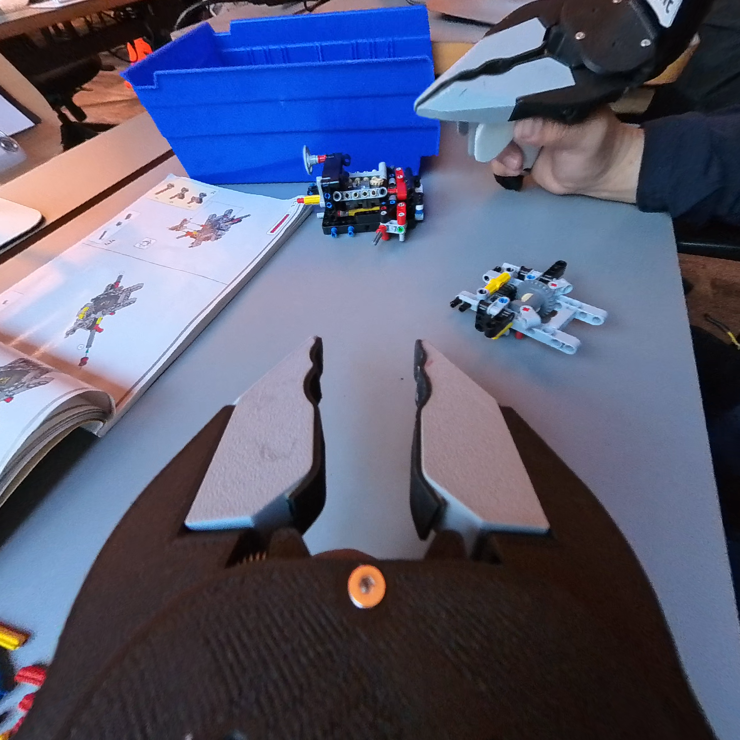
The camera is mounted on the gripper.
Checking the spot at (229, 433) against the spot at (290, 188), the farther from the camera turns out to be the spot at (290, 188).
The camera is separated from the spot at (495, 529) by 62mm.
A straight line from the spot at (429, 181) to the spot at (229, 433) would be 358mm long.
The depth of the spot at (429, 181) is 343mm.
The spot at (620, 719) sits 38mm from the camera.
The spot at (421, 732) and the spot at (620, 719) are 25mm apart.
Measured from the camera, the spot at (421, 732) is 37mm away.
